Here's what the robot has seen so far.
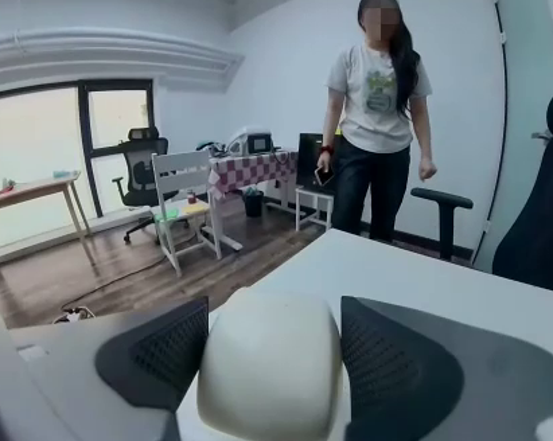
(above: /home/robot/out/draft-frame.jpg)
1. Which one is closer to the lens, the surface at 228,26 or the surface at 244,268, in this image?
the surface at 244,268
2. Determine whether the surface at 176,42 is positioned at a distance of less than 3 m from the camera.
yes
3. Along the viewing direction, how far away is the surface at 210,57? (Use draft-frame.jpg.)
about 2.09 m
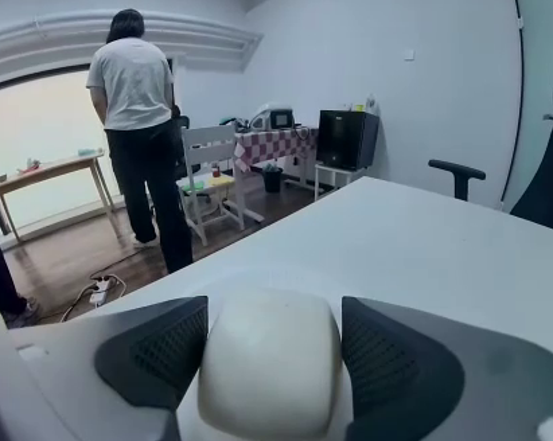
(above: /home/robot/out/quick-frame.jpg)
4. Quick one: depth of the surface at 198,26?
about 1.64 m
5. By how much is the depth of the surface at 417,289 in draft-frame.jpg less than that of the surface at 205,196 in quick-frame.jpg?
2.15 m
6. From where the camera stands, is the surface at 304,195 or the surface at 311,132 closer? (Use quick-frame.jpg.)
the surface at 311,132
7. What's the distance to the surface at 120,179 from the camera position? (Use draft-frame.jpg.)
about 1.67 m
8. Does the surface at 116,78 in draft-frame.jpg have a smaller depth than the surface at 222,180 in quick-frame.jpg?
no
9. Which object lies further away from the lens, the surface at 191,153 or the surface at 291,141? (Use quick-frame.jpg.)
the surface at 291,141
